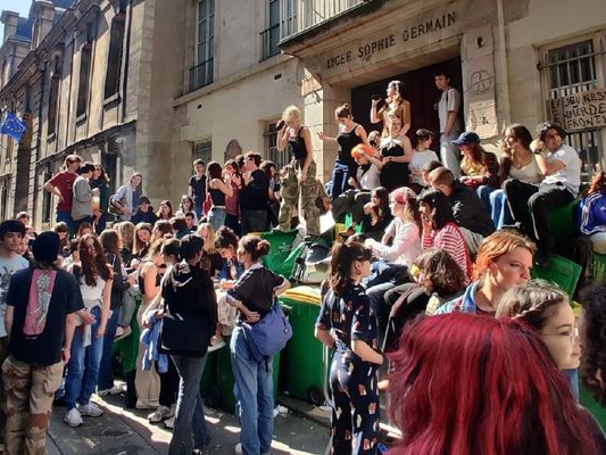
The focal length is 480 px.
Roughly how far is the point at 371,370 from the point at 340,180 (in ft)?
15.5

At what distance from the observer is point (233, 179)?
794 centimetres

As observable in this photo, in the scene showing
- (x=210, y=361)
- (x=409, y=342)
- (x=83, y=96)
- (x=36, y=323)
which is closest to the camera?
(x=409, y=342)

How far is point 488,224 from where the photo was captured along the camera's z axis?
429cm

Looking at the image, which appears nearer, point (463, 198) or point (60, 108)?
point (463, 198)

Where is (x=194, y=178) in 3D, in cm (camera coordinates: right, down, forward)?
(-222, -102, 986)

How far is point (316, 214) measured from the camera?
6865 mm

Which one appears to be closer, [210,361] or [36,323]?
[36,323]

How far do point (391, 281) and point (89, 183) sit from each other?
7224 millimetres

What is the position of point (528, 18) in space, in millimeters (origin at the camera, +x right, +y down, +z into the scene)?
(3418, -3166, 7209)

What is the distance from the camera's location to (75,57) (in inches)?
833

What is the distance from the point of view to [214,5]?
15038 mm

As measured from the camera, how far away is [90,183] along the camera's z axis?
1002cm

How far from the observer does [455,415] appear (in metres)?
1.07

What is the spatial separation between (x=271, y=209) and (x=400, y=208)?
3.36 meters

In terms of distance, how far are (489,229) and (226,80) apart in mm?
10996

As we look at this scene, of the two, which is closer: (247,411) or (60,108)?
(247,411)

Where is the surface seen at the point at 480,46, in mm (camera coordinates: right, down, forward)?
(2863, -2925, 7675)

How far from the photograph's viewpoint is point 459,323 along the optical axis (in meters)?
1.15

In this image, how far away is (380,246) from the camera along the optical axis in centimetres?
475

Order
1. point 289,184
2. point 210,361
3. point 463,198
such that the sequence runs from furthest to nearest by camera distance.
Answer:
1. point 289,184
2. point 210,361
3. point 463,198

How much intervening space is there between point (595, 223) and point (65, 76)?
78.5 feet

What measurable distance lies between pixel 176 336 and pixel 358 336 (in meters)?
1.56
